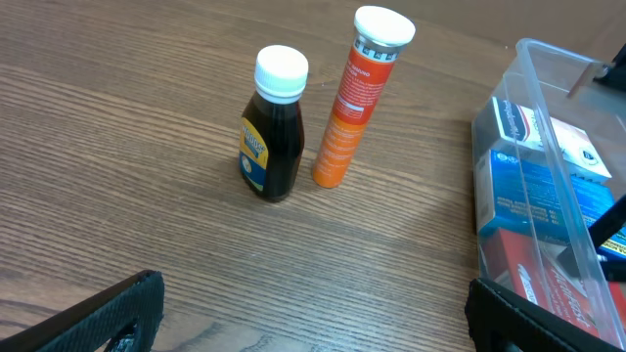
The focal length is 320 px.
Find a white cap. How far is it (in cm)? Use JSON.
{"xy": [281, 71], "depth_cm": 17.2}
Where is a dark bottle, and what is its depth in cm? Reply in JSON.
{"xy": [272, 131], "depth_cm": 19.9}
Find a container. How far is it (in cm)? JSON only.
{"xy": [549, 131], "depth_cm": 22.0}
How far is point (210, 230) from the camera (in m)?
0.226
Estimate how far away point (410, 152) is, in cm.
32.3
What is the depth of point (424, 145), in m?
0.334
